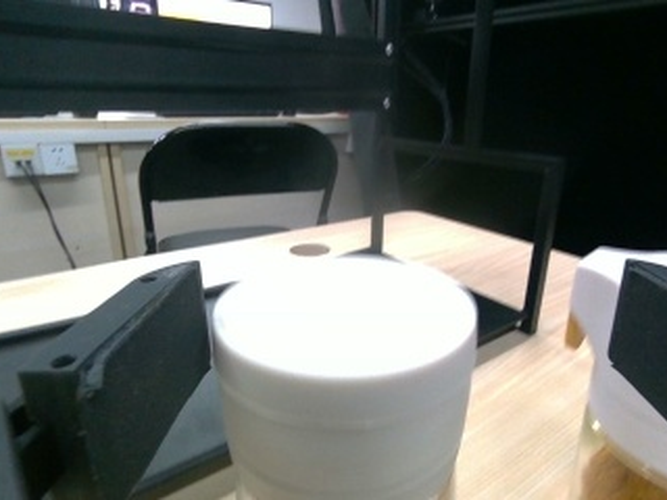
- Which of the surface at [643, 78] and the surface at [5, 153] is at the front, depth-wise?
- The surface at [643, 78].
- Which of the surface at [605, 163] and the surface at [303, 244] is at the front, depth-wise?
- The surface at [303, 244].
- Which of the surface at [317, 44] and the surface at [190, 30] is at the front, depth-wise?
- The surface at [190, 30].
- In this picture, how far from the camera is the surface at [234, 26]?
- 31 cm.
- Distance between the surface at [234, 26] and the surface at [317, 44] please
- 7 cm.
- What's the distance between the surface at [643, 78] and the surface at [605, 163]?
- 22 cm.
